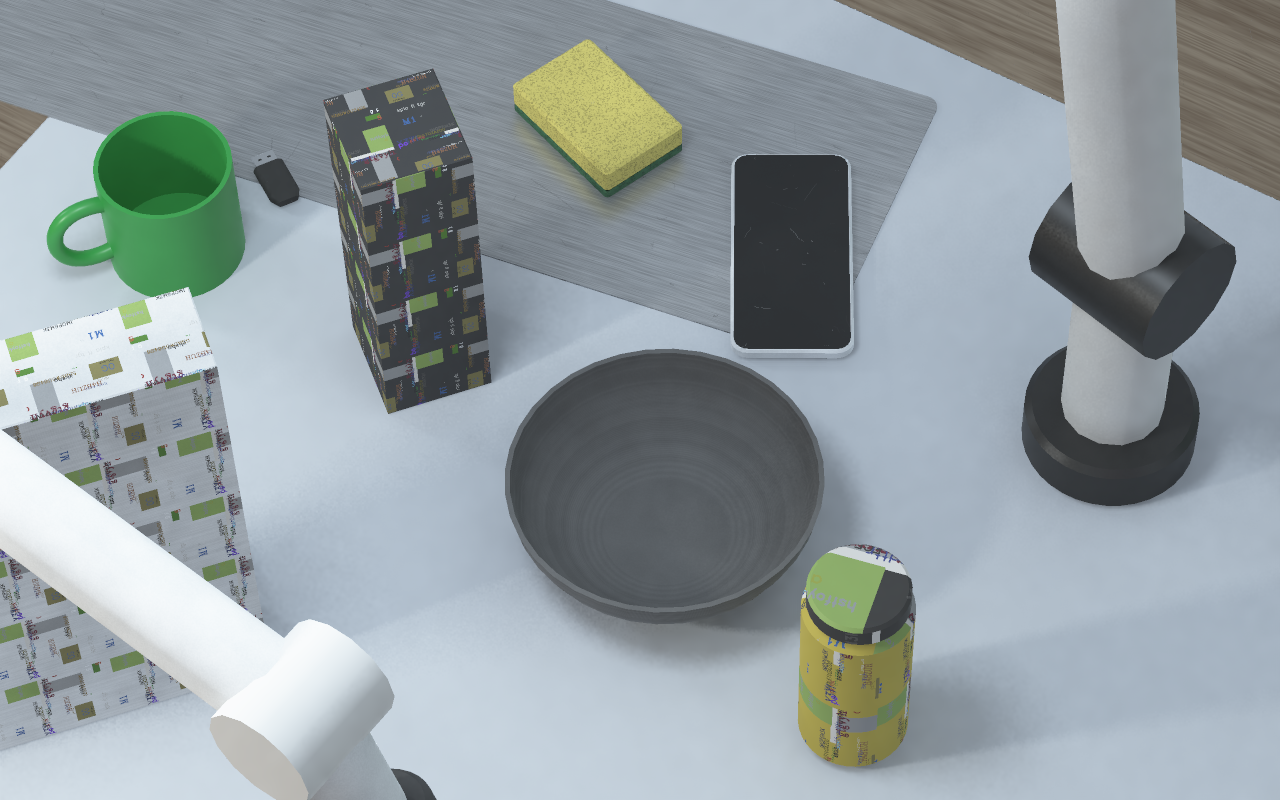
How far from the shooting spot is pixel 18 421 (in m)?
1.94

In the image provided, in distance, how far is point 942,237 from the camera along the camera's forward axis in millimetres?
2362

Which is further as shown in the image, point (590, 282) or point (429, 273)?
point (590, 282)

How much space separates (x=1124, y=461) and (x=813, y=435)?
18.0 cm

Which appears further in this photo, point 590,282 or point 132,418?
point 590,282

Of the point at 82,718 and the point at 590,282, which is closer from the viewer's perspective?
the point at 82,718

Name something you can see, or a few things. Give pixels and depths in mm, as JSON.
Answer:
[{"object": "mug", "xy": [161, 206], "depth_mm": 2382}, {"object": "sponge", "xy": [597, 118], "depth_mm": 2388}]

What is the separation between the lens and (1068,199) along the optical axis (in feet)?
6.94

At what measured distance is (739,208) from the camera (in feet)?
7.76

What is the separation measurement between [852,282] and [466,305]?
24.8cm

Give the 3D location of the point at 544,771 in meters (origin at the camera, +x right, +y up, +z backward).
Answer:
(-0.053, -0.206, -2.148)

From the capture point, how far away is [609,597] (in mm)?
2199

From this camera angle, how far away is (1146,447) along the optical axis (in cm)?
222.5

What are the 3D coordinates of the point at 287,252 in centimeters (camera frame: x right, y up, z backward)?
(-21.5, 9.0, -236.5)

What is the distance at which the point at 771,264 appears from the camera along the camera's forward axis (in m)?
2.34

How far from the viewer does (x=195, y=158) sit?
2358mm

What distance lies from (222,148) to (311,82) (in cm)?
13.7
